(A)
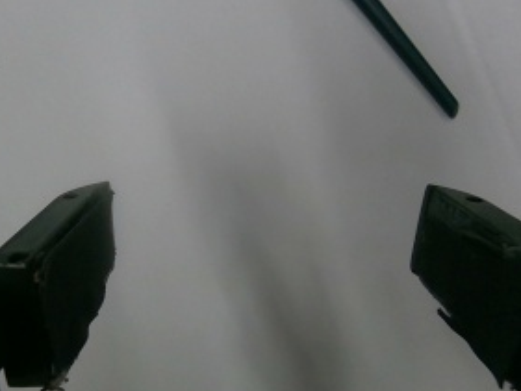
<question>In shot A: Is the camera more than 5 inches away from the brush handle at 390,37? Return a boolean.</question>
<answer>True</answer>
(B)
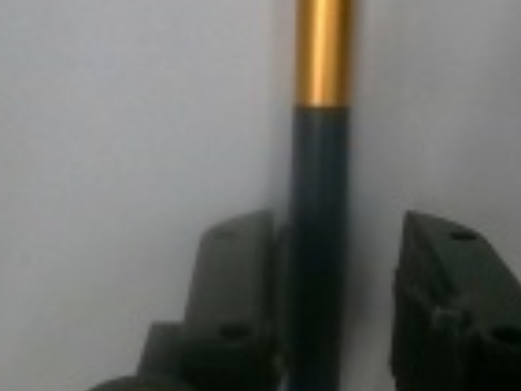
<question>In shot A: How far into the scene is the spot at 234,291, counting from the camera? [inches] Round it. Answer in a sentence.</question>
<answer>The spot at 234,291 is at a depth of 6 inches.</answer>
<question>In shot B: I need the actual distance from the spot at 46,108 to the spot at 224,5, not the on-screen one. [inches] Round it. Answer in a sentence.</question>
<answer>The estimated distance from the spot at 224,5 to the spot at 46,108 is 1 inch.</answer>
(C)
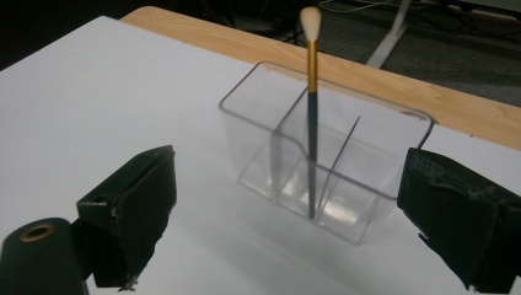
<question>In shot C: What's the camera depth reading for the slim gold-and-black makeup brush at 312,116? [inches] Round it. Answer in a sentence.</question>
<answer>The distance from the camera to the slim gold-and-black makeup brush at 312,116 comes out to 8 inches.</answer>
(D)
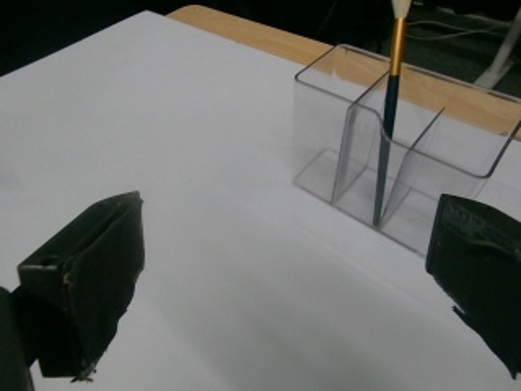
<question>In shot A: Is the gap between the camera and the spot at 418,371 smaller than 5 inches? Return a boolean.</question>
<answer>False</answer>
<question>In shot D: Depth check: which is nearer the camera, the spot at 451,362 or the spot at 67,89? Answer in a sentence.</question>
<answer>Comparing how far the spot at 451,362 and the spot at 67,89 are from the camera, the nearer is the spot at 451,362.</answer>
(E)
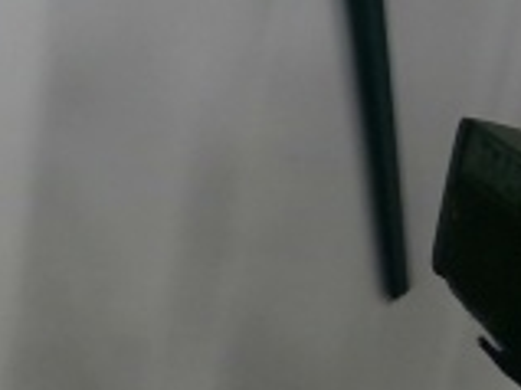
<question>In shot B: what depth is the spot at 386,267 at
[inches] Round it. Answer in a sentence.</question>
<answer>Looking through the camera, the spot at 386,267 is about 5 inches away.</answer>
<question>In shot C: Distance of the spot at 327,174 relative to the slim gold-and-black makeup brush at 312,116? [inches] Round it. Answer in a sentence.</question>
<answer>In the real scene, the slim gold-and-black makeup brush at 312,116 and the spot at 327,174 are separated by 2 inches, point to point.</answer>
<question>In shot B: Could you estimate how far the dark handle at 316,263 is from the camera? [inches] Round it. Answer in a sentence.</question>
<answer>The dark handle at 316,263 appears at a camera distance of 4 inches.</answer>
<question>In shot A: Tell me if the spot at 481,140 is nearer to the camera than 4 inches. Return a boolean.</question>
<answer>False</answer>
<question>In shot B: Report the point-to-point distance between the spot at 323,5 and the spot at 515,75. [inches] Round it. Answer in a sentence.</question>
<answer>The distance from the spot at 323,5 to the spot at 515,75 is 1 inch.</answer>
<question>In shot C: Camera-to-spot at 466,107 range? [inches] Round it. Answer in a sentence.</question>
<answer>The photo places the spot at 466,107 at a depth of 13 inches.</answer>
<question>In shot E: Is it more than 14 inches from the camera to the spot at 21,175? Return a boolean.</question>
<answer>False</answer>
